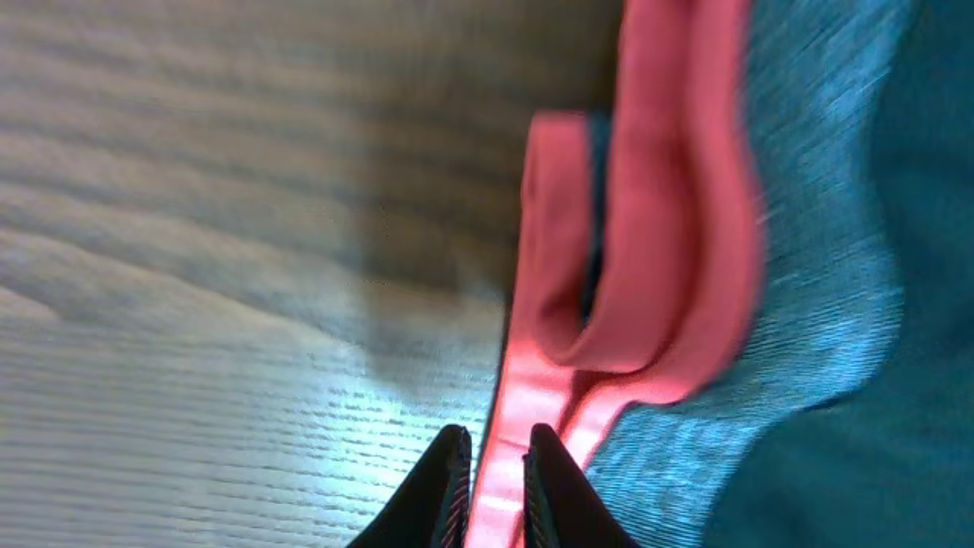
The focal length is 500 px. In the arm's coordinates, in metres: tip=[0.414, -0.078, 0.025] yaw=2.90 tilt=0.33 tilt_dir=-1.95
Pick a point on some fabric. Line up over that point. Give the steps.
Fabric: pixel (854, 478)
Spot straight below the gripper: (480, 389)
Error right in the image ≈ 0.097 m
Error up in the image ≈ -0.022 m
Image right, in the arm's axes = (cos(yaw), sin(yaw)) = (cos(2.90), sin(2.90)) = (-0.971, 0.239)
Image up, in the arm's axes = (-sin(yaw), cos(yaw)) = (-0.239, -0.971)
Move = error right × image right + error up × image up = 0.097 × (-0.971, 0.239) + (-0.022) × (-0.239, -0.971) = (-0.089, 0.045) m
Goal = tip + move = (0.414, -0.078) + (-0.089, 0.045) = (0.325, -0.033) m
Length of the move = √((-0.089)² + 0.045²) = 0.100 m
Lined up before the move (within 0.02 m)? 0.100 ≥ 0.02, so no
